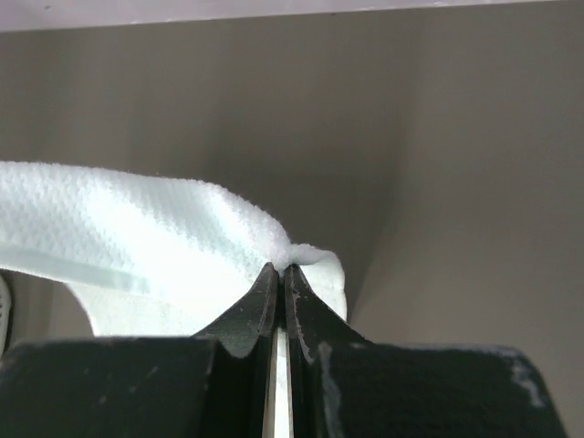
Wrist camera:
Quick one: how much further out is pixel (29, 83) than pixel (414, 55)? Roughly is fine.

7 inches.

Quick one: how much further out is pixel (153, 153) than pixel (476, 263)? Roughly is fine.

4 inches.

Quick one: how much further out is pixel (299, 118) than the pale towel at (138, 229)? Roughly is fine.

4 inches.

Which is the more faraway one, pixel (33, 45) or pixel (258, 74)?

Pixel (33, 45).

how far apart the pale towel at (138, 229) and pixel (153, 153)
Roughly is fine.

7 inches.

